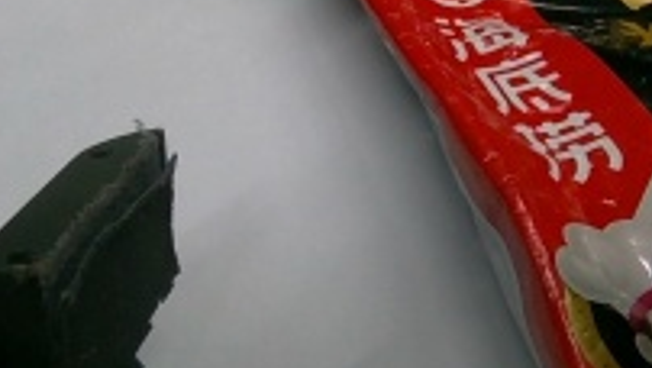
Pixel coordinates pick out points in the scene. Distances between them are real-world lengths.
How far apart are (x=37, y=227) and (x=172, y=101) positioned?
11.5 centimetres

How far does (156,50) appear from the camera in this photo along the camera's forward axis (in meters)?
0.20

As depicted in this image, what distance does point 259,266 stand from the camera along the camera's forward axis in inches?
6.02

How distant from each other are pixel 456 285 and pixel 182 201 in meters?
0.07

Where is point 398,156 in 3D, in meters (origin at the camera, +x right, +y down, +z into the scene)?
(0.018, -0.007, 0.169)

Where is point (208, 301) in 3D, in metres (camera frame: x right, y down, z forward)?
(-0.024, 0.024, 0.149)

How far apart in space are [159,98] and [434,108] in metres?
0.08

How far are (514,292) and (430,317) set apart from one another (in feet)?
0.08

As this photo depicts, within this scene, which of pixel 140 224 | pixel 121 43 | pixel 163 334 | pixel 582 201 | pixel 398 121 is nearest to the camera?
pixel 140 224

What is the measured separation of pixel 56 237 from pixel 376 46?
0.14 m

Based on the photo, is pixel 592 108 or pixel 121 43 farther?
pixel 121 43

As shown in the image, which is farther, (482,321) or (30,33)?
(30,33)

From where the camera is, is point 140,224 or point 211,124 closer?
point 140,224

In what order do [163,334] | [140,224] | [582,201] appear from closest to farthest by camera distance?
1. [140,224]
2. [582,201]
3. [163,334]

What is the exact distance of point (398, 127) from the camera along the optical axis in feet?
0.57

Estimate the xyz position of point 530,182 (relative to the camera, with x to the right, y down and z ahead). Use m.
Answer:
(0.036, 0.000, 0.122)

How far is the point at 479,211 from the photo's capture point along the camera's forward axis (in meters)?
0.13

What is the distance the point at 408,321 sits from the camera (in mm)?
143

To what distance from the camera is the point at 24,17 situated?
21.0 cm

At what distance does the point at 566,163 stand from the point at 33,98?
0.14m

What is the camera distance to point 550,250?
0.11 meters

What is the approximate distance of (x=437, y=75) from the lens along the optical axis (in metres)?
0.14

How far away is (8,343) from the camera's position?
0.224 feet
